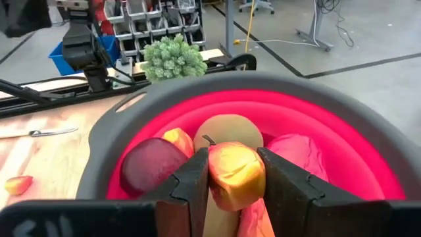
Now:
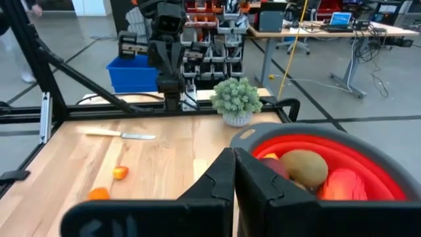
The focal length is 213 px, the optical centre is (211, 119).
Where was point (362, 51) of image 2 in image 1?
[324, 1]
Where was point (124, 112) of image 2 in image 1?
[36, 103]
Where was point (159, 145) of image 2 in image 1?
[81, 137]
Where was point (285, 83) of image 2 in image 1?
[252, 46]
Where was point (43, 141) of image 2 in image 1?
out of view
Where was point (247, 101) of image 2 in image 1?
[183, 64]
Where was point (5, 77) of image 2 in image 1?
out of view
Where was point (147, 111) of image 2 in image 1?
[66, 97]
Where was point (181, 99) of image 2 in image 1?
[109, 75]
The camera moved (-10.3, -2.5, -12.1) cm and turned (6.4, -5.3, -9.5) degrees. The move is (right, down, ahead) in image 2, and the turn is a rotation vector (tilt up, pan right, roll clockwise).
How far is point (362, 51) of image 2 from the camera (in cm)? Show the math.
Same point in image 1: (324, 1)
Lens distortion: small
Corrected for the turn = (324, 1) rotated by (-6.4, 5.3, 9.5) degrees = (361, 46)
Disparity in y = 46 − 51 = -5 px, too small to triangulate
Estimated depth ≈ 257.6 cm
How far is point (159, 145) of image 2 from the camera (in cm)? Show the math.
Same point in image 1: (81, 137)
Lens distortion: small
Corrected for the turn = (81, 137) rotated by (-6.4, 5.3, 9.5) degrees = (102, 140)
Disparity in x = 102 − 159 = -57 px
Pixels from centre = 102 − 211 = -109 px
Depth = (focal length × move right − pixels from centre × move ahead) / disparity = (213 × (-10.3) − (-109) × (-12.1)) / (-57) = (-2193.9 − 1318.9) / (-57) = -3512.8 / (-57) = 61.6 cm
